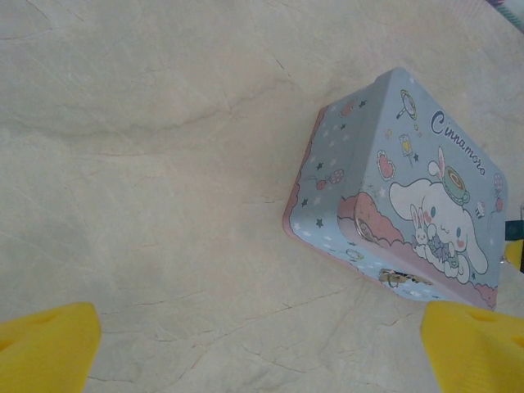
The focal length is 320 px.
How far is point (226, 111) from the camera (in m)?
0.232
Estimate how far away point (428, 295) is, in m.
0.257
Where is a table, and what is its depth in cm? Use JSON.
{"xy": [147, 164], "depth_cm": 19.9}
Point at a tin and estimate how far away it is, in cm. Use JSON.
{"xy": [409, 164], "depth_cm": 21.4}
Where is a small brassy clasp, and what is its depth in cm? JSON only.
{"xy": [399, 279], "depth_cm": 23.6}
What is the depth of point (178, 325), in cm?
19.7
